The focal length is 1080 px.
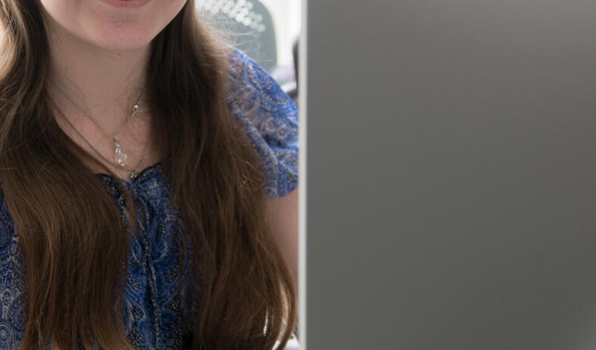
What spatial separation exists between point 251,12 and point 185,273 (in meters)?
0.88

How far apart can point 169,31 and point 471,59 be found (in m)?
0.73

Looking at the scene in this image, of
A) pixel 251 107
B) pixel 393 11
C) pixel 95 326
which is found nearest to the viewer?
pixel 393 11

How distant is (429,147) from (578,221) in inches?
5.3

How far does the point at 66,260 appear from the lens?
1.16m

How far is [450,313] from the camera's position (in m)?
0.69

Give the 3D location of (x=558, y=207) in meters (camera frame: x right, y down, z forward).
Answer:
(0.17, 0.02, 0.72)

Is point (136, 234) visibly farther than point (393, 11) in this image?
Yes

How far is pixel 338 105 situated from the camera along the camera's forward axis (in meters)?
0.62

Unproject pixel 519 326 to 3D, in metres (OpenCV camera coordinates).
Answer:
(0.14, 0.10, 0.72)

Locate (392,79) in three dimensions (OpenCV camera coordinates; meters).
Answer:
(0.06, -0.06, 0.64)

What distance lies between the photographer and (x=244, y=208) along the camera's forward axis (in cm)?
130

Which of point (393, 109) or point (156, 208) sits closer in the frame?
point (393, 109)

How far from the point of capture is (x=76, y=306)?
45.8 inches

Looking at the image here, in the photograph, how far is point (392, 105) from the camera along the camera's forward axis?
0.64 meters

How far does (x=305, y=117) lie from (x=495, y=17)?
0.50 feet

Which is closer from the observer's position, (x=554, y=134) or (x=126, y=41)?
(x=554, y=134)

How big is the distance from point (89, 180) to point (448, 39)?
63 centimetres

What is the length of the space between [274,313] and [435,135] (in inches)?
26.8

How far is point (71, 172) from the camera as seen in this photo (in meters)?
1.19

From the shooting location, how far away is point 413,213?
0.66 m

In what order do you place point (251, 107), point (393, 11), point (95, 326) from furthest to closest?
point (251, 107)
point (95, 326)
point (393, 11)

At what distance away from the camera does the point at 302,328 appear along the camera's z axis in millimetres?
630
